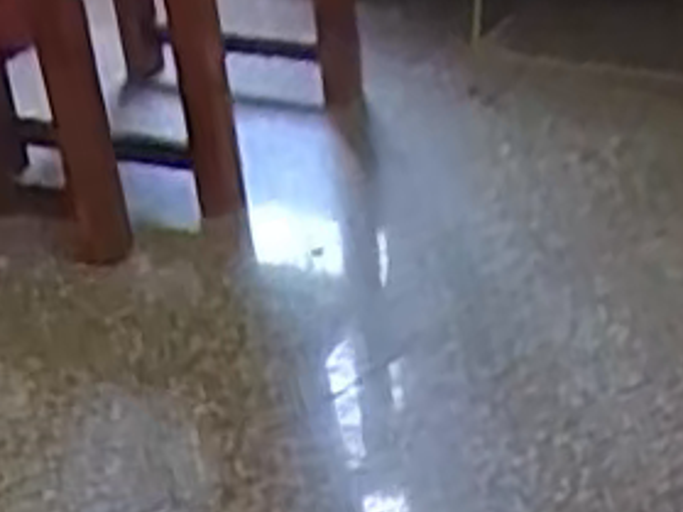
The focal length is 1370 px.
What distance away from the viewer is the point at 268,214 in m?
2.086

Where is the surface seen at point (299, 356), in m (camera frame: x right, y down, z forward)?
(-0.045, 0.111, 1.517)

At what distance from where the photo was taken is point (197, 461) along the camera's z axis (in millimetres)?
1397

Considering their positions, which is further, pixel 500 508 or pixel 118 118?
pixel 118 118

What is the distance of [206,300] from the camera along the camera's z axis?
1.686 meters

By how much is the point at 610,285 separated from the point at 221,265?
1.568ft

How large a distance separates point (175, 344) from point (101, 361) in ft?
0.289

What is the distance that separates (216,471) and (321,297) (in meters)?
0.276

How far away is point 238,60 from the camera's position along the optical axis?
7.001 feet

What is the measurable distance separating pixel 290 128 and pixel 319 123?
0.241ft

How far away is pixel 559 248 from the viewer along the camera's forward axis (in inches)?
64.39

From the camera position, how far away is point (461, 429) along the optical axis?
135.7cm

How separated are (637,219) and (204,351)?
1.852 feet

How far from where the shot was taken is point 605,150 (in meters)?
1.805

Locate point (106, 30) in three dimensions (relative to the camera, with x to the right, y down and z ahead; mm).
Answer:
(-353, -340, 2155)

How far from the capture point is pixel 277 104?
7.284 feet

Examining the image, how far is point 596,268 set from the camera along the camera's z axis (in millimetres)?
1611

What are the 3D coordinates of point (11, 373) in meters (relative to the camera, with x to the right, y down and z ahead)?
(-0.365, 0.132, 1.560)

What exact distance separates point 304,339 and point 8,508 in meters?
0.365
